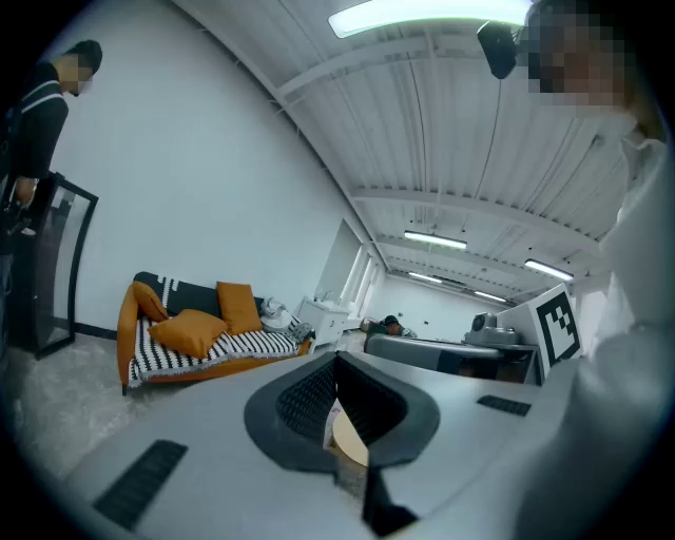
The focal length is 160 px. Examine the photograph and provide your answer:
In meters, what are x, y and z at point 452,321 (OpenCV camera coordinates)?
(4.057, 1.745, 4.667)

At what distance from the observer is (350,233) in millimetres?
3510

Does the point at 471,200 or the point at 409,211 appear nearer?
the point at 471,200

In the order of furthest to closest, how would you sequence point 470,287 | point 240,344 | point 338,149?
point 470,287
point 338,149
point 240,344

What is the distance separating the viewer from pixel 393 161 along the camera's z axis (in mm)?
1732

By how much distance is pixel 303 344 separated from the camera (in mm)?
1622

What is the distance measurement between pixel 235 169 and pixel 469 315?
22.634 feet

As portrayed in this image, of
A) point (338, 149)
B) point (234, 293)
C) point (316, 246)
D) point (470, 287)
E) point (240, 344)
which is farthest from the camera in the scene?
point (470, 287)

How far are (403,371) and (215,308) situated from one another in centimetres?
168.3

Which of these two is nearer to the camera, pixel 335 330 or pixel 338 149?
pixel 338 149

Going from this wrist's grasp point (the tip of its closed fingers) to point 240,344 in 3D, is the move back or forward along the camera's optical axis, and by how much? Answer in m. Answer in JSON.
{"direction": "forward", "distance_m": 0.987}

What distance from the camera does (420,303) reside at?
5314 millimetres

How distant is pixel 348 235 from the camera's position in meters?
3.426

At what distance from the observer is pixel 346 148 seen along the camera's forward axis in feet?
5.847

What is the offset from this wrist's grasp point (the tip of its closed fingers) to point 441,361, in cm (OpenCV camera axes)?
(6.8, 1.2, -1.7)

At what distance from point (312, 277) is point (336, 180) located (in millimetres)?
1574

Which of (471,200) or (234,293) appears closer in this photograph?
(234,293)

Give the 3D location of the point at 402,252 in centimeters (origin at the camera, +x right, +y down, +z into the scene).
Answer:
(199.8, -55.4, 456.8)

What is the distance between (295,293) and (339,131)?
2243mm

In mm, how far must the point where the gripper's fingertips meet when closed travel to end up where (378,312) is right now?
6129

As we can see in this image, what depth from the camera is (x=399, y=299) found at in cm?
565.7

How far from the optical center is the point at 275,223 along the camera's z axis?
5.672 ft

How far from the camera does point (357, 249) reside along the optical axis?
13.035 ft

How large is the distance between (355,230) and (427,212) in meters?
1.522

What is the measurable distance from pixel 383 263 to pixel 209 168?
17.392 ft

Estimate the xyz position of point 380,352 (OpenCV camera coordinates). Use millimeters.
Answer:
(37, 69, 122)

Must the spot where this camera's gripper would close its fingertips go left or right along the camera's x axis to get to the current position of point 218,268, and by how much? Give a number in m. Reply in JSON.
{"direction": "left", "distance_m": 1.112}
